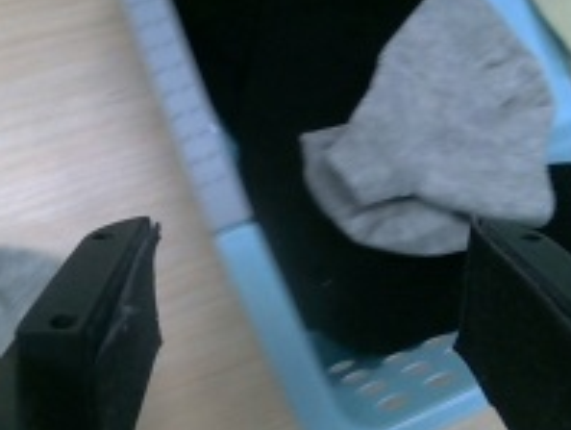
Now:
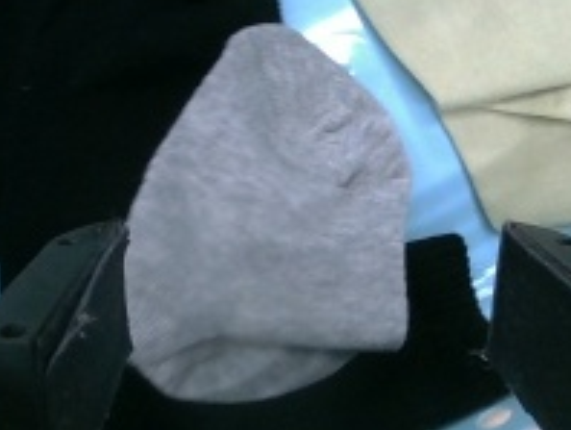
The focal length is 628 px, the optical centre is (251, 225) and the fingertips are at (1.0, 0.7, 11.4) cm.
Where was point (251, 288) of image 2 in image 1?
[441, 161]
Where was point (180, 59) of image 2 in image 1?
out of view
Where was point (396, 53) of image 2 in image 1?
[545, 16]
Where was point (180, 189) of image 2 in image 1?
[400, 76]
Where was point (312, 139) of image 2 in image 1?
[480, 69]
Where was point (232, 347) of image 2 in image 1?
[414, 209]
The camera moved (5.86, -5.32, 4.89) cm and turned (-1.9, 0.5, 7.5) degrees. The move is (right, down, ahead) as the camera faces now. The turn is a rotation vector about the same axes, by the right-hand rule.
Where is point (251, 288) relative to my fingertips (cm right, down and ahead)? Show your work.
Same point in image 1: (441, 161)
Lens distortion: small
Without the rotation = (441, 161) rotated by (1.9, -0.5, -7.5) degrees = (425, 116)
Shift in x = 425 - 251 = 174 px
Pixels from centre = 425 - 251 = 174 px
Depth = (focal length · move right - pixels from centre · move ahead) / shift = (628 · 5.86 - 174 · 4.89) / 174 = (3680.08 - 850.86) / 174 = 2829.22 / 174 = 16.3 cm
Right of the camera = (x - centre x) · depth / focal length = (251 - 251) · 16.3 / 628 = 0.0 cm
Down from the camera = (y - centre y) · depth / focal length = (288 - 225) · 16.3 / 628 = 1.6 cm
From the fingertips = (right, down, depth) - fingertips = (0.0, 1.6, 16.3) - (1.0, 0.7, 11.4) = (-1.0, 0.9, 4.9) cm
Between the fingers? no
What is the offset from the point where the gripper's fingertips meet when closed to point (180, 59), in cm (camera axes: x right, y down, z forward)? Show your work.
Same point in image 1: out of view, so can't triangulate
Depth ≈ 18.3 cm
Right of the camera = (x - centre x) · depth / focal length = (180 - 251) · 18.3 / 628 = -2.1 cm
Down from the camera = (y - centre y) · depth / focal length = (59 - 225) · 18.3 / 628 = -4.8 cm
From the fingertips = (right, down, depth) - fingertips = (-2.1, -4.8, 18.3) - (1.0, 0.7, 11.4) = (-3.1, -5.5, 6.9) cm
Between the fingers? no
